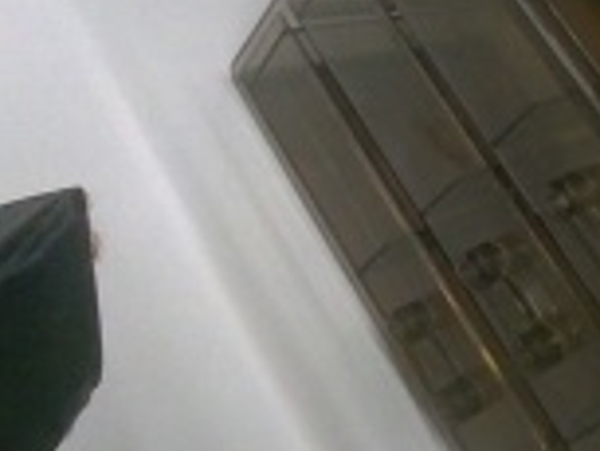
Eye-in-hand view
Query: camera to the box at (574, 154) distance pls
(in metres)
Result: Around 0.195 metres.
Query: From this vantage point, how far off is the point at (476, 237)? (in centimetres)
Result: It's about 22.3 centimetres away.
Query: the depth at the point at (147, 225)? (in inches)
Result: Close to 9.6 inches.
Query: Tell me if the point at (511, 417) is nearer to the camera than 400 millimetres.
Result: Yes.
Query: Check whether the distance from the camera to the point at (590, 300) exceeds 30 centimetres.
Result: No.
